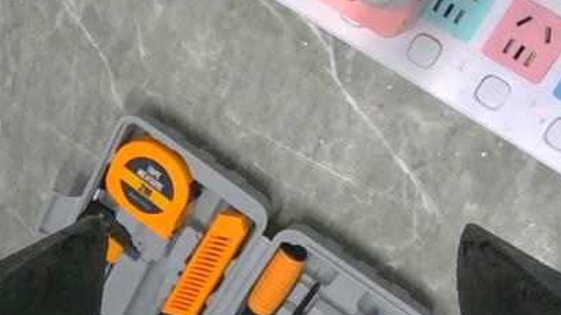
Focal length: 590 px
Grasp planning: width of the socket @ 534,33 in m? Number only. 0.03
